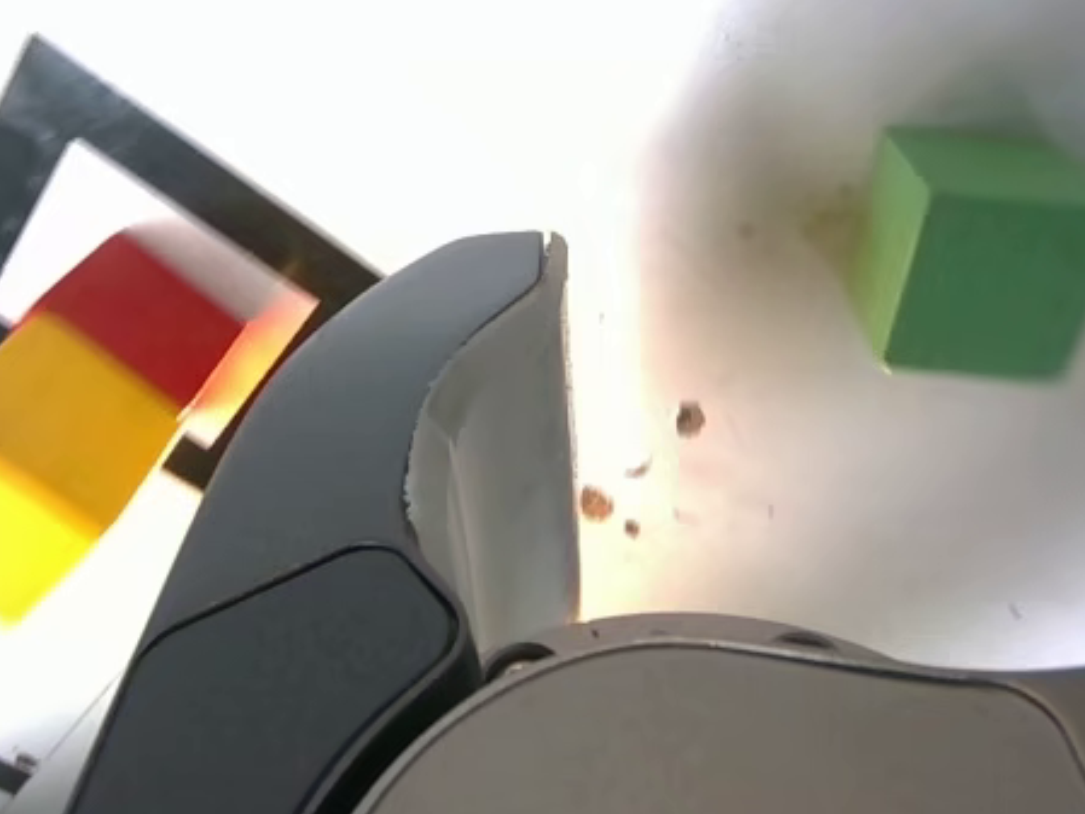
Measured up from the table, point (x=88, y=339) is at 40mm.
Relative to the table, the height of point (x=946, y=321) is 41mm.
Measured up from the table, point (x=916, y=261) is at 41mm.
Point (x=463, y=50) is 0mm above the table.
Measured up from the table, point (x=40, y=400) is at 60mm.
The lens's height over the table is 210mm.
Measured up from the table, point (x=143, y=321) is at 24mm.
